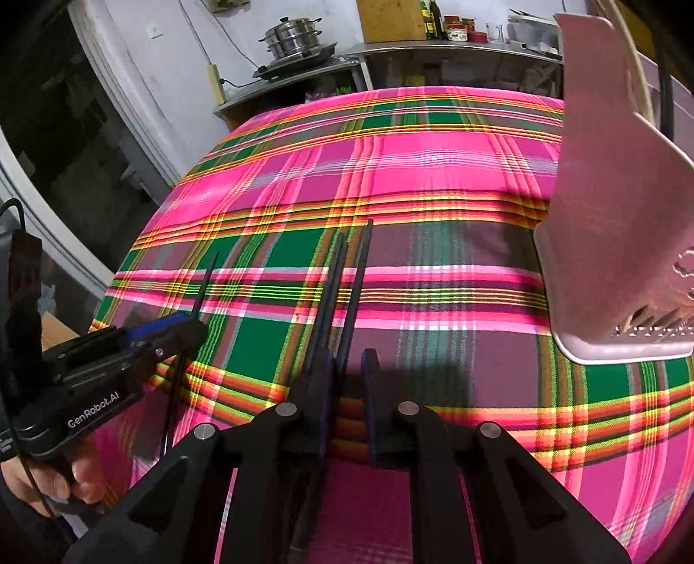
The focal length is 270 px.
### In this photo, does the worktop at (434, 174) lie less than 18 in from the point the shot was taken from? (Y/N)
Y

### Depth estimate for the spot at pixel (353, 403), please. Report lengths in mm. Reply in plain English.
The camera is separated from the spot at pixel (353, 403) by 118 mm.

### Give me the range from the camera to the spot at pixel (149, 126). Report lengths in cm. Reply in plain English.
The z-distance from the camera to the spot at pixel (149, 126) is 74 cm.

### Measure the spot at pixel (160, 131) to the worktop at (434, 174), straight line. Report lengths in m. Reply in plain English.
In the real scene, the spot at pixel (160, 131) and the worktop at (434, 174) are separated by 1.22 m, point to point.

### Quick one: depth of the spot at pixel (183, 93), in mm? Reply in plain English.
In camera coordinates, the spot at pixel (183, 93) has a depth of 778 mm.

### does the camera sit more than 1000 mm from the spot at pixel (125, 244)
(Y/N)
Y

